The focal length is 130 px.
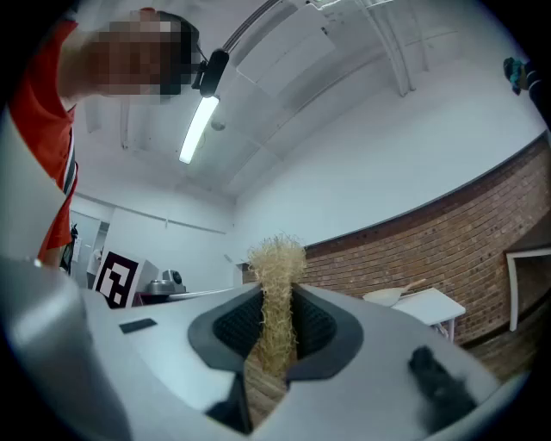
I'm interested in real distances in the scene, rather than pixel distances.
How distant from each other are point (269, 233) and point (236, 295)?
2.041 meters

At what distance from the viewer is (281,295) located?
0.099m

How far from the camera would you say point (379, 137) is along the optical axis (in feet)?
3.751

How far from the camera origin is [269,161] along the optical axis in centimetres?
246.3

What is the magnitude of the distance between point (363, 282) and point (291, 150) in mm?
2331

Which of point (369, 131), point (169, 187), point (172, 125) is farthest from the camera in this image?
point (169, 187)

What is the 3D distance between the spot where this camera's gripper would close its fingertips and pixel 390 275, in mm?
1446

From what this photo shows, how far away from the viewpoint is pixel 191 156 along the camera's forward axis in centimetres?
179.0

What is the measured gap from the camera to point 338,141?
1551 millimetres

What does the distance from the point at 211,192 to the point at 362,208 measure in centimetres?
310.6

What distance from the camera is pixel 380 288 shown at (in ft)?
3.206

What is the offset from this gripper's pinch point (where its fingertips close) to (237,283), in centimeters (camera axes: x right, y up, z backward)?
(-84.6, -129.8, -244.5)

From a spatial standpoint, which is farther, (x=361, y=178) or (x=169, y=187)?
(x=169, y=187)

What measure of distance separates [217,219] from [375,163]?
3068 millimetres

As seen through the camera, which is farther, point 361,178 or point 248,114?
point 248,114

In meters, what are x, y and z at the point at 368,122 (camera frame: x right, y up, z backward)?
(1.191, 1.283, -1.259)

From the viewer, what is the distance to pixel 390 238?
103.6 cm

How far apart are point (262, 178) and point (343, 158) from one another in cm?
173.0

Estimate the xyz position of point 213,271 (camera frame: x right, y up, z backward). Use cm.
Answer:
(-130.3, -104.2, -239.0)

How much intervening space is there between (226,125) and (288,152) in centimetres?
119.9

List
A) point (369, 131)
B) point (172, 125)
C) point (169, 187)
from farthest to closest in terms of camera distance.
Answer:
point (169, 187) → point (172, 125) → point (369, 131)

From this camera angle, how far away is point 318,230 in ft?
4.921

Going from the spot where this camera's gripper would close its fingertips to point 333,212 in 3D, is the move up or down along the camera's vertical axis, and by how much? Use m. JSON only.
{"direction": "up", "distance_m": 0.147}

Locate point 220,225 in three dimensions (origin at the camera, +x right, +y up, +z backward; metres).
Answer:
(-1.311, -0.111, -2.885)

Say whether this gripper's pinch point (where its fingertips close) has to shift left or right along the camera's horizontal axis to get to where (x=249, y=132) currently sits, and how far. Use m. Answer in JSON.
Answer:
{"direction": "left", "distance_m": 0.470}

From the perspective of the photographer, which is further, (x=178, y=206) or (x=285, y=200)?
(x=178, y=206)

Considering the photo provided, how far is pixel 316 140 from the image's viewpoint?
1.856 metres
